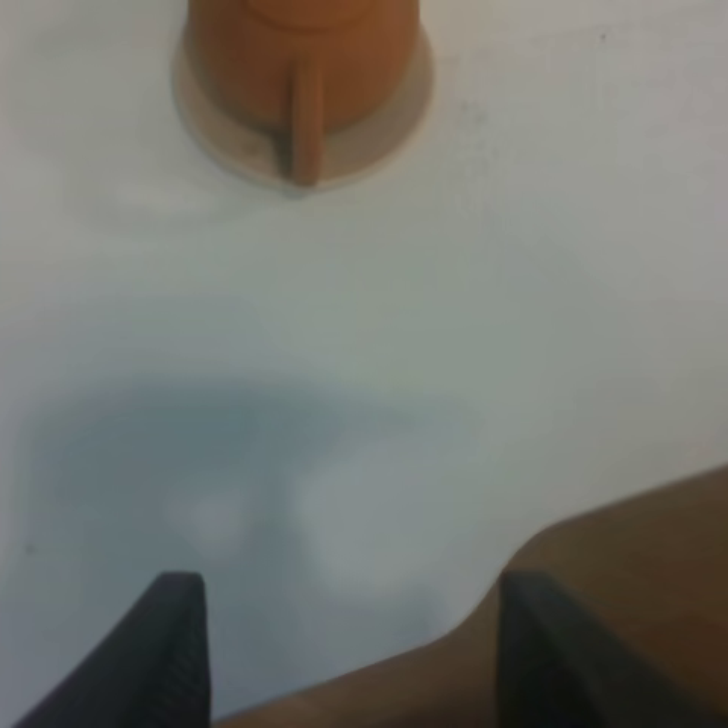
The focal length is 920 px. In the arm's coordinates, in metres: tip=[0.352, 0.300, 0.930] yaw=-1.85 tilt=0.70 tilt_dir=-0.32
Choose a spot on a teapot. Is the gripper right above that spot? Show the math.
Teapot: pixel (299, 44)
Spot straight below the gripper: (325, 626)
Gap right in the picture ≈ -0.008 m
Gap up in the picture ≈ 0.192 m
Picture right, in the arm's axes = (cos(yaw), sin(yaw)) = (cos(-1.85), sin(-1.85)) = (-0.276, -0.961)
Picture up, in the arm's axes = (-sin(yaw), cos(yaw)) = (0.961, -0.276)
Move = gap right · picture right + gap up · picture up = -0.008 · (-0.276, -0.961) + 0.192 · (0.961, -0.276) = (0.187, -0.045) m
New position = tip + move = (0.352, 0.300) + (0.187, -0.045) = (0.539, 0.255) m
Distance to move = √(0.187² + (-0.045)²) = 0.192 m
Lined up (within 0.02 m)? 0.192 ≥ 0.02, so no
